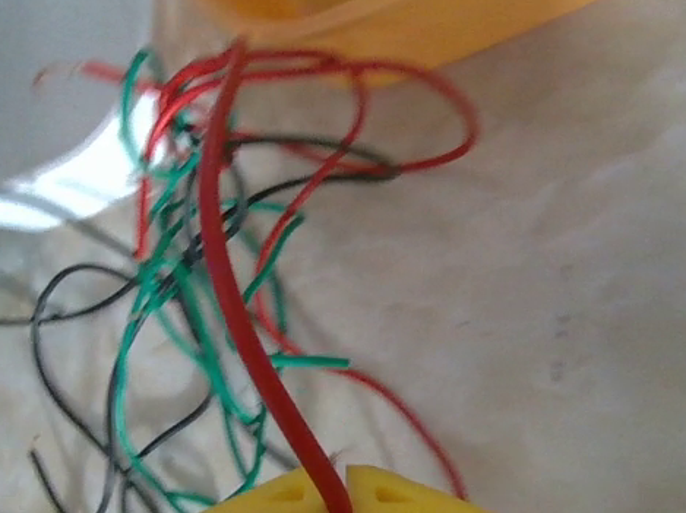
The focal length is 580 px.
Along the camera's viewing axis, the point at <44, 233> is 29.1cm out.
The distance from the camera to the point at <196, 405> comes out to 23.6cm.
Looking through the camera, the point at <515, 117> is about 20.6cm away.
Seen from the camera, the point at <160, 19> lies at a depth of 19.8cm.
